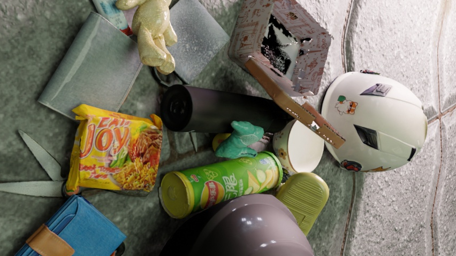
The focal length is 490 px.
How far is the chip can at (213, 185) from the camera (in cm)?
79.5
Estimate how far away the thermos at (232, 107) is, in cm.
77.9
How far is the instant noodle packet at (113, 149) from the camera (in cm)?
63.5
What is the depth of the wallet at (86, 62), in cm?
63.3
